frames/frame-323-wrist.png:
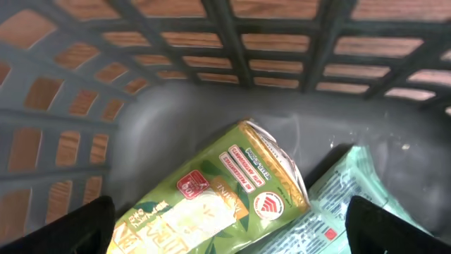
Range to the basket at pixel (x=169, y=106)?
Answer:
About 180 millimetres.
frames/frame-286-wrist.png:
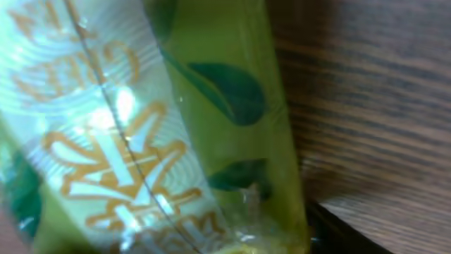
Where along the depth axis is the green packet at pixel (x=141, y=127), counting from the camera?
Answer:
About 56 millimetres.
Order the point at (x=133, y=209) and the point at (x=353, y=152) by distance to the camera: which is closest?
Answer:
The point at (x=133, y=209).
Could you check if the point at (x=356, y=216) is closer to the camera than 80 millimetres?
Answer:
No.
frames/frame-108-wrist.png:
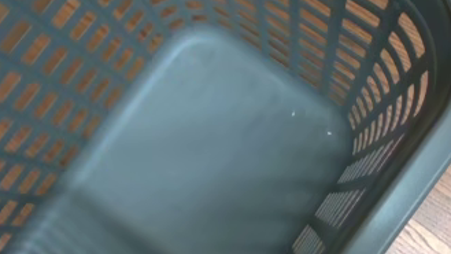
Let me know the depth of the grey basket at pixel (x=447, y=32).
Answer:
About 204 millimetres.
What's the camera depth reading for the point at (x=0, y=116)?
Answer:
About 370 millimetres.
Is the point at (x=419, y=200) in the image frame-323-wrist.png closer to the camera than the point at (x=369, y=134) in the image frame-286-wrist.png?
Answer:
No.
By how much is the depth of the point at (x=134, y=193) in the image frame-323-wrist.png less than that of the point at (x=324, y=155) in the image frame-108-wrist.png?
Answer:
261 millimetres.
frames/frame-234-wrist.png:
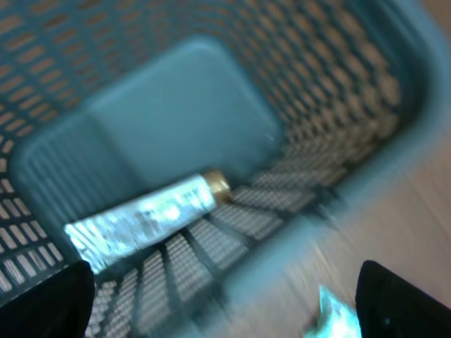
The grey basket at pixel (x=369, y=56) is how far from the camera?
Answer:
About 282 millimetres.
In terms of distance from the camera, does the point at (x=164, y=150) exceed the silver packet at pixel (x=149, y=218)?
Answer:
Yes.
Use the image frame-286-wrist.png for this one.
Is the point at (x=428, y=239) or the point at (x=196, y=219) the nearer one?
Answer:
The point at (x=196, y=219).
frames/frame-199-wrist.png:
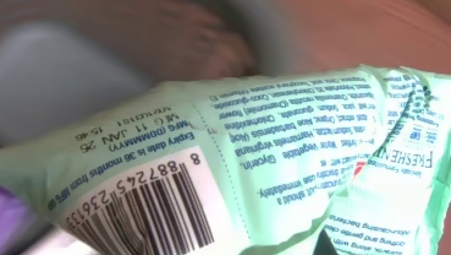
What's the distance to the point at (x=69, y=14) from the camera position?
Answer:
About 469 millimetres.
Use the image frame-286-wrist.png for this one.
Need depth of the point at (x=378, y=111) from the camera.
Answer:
About 77 millimetres.
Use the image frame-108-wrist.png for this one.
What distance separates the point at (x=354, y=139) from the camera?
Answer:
About 428 millimetres.
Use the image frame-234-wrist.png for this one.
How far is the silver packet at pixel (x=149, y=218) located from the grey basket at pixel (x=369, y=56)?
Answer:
About 311 millimetres.
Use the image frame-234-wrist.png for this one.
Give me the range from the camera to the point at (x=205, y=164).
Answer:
About 470 millimetres.
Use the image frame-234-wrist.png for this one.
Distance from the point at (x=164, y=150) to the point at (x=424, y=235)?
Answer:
About 470 millimetres.
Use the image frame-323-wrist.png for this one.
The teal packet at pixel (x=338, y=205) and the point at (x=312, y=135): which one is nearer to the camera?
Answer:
The teal packet at pixel (x=338, y=205).
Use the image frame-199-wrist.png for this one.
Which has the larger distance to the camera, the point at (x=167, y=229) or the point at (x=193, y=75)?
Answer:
The point at (x=193, y=75).
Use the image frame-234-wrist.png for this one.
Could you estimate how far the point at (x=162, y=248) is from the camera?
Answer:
About 409 millimetres.
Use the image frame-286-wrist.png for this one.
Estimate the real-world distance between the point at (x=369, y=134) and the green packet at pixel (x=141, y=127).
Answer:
About 76 millimetres.
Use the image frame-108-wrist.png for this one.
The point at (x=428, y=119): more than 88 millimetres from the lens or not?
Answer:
Yes.
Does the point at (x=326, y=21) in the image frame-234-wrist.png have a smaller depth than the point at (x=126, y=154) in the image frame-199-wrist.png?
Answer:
No.
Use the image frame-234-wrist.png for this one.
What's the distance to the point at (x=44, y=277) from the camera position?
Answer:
About 332 millimetres.
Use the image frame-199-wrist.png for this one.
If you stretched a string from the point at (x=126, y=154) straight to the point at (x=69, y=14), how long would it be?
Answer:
About 456 millimetres.
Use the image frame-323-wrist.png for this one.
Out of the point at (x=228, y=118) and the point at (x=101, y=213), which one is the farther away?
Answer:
The point at (x=228, y=118).
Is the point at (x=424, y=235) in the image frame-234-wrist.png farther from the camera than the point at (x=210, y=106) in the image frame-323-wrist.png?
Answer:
Yes.
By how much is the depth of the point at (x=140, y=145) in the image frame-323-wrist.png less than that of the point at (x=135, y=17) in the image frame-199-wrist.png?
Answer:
314 millimetres.
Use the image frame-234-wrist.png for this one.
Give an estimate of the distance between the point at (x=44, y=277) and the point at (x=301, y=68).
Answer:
About 380 millimetres.
